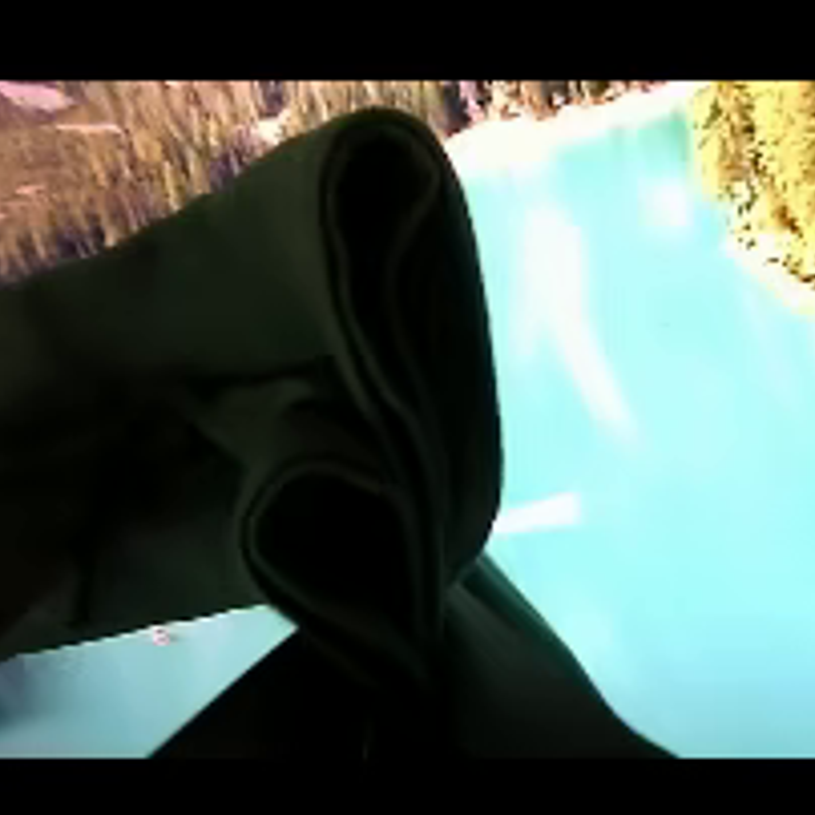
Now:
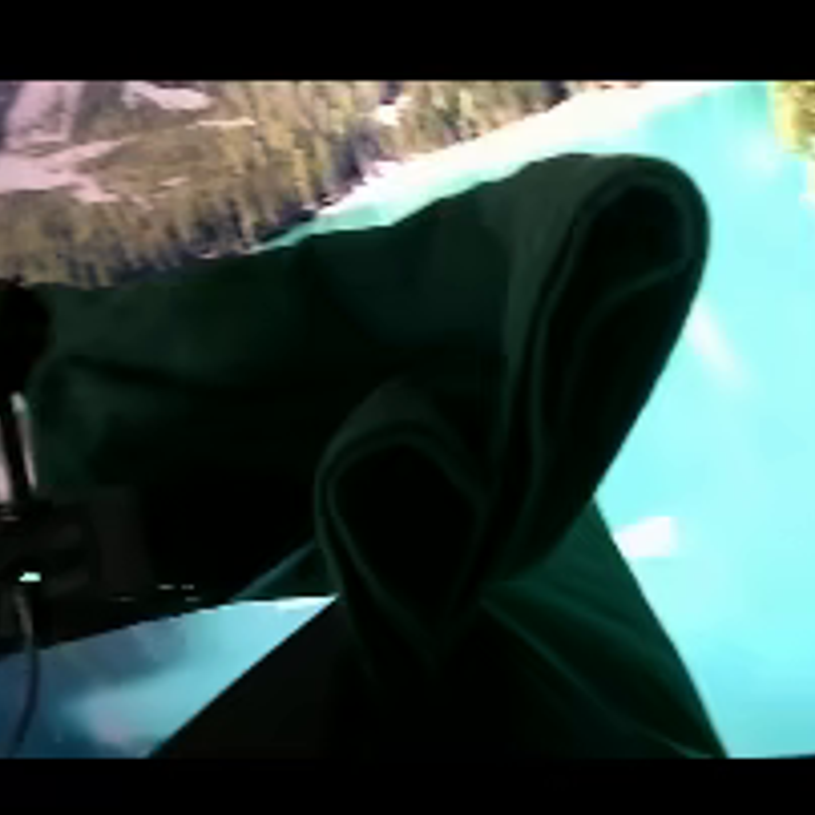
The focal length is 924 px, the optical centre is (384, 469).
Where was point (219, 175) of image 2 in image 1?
[80, 186]
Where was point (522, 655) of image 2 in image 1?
on the gripper
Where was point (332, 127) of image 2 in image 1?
[206, 139]
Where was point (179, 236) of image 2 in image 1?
[34, 250]
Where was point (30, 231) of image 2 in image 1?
out of view
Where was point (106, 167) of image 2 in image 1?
out of view
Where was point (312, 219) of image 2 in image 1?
hidden
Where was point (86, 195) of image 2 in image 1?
out of view
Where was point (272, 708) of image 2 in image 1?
on the gripper
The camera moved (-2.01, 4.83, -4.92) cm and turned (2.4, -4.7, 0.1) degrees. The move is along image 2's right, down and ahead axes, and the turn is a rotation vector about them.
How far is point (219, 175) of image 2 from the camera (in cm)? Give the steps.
Match in image 1: (80, 186)
Lens distortion: small
With the camera's turn undone = (80, 186) rotated by (-2.4, 4.7, -0.1) degrees = (165, 234)
Parallax in y = 234 - 175 = 59 px
Pixels from centre = 234 - 469 = -235 px
Depth = (focal length * move down - pixels from centre * move ahead) / parallax = (924 * 4.83 - (-235) * (-4.92)) / 59 = (4462.92 - 1156.2) / 59 = 3306.72 / 59 = 56.0 cm
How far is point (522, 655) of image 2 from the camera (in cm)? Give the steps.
Match in image 1: it moves with the camera, so can't triangulate
Estimated depth ~ 12.6 cm
